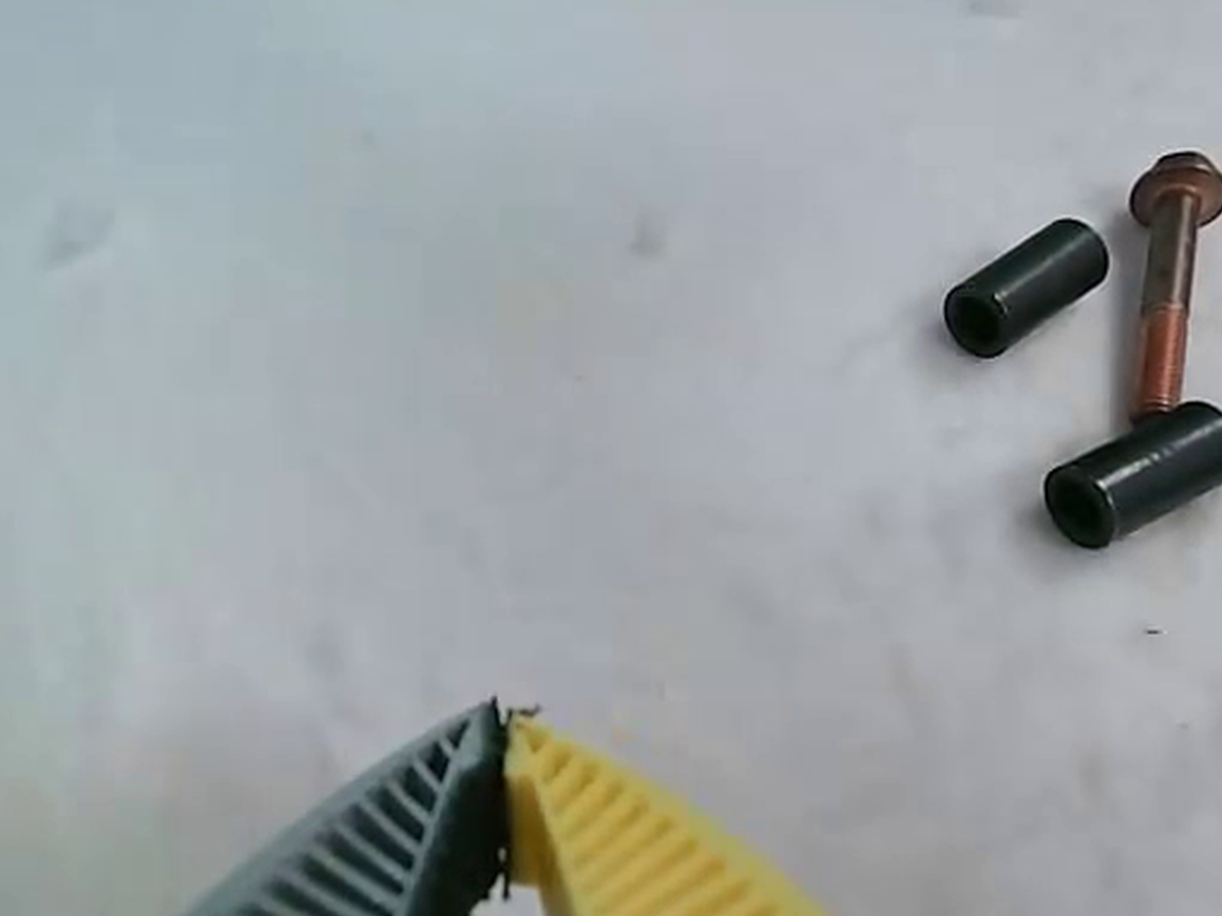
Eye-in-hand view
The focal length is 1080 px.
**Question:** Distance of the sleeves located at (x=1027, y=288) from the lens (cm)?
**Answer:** 22.7 cm

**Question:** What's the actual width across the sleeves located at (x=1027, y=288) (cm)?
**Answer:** 1.7 cm

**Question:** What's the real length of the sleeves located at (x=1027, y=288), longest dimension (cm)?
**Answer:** 3.7 cm

